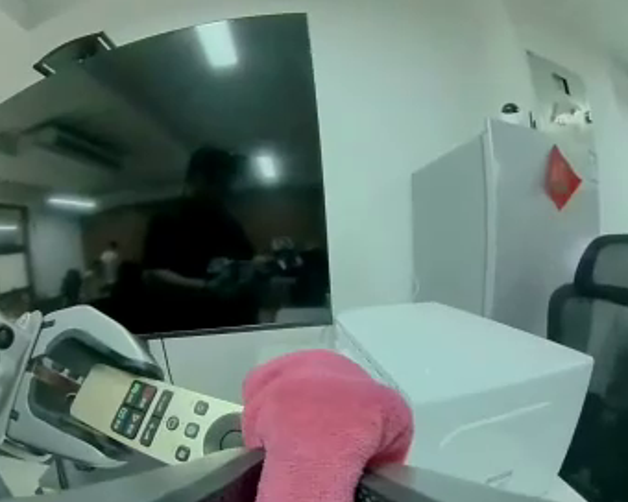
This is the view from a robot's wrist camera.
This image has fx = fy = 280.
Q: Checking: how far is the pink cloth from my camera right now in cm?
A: 6.9 centimeters
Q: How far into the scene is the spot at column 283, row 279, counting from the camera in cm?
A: 56.9 centimeters
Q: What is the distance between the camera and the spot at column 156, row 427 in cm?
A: 11.8 centimeters
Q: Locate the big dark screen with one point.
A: column 148, row 159
